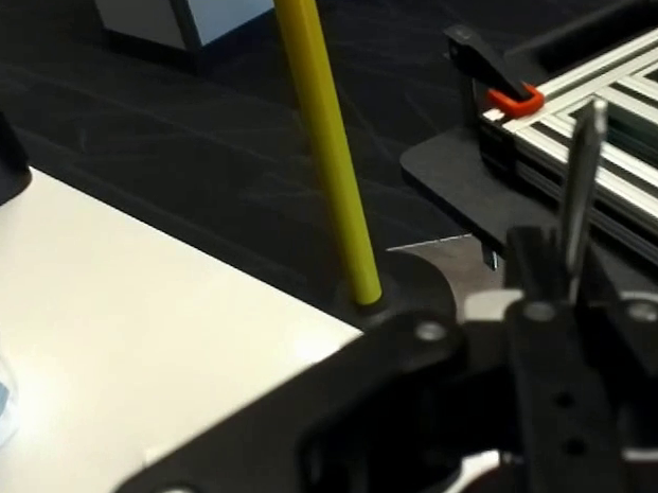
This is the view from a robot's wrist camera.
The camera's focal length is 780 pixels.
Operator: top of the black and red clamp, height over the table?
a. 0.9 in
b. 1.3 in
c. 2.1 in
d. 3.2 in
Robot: b.
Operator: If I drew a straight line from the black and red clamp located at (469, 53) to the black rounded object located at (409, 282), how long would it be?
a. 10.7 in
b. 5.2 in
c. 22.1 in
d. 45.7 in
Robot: d.
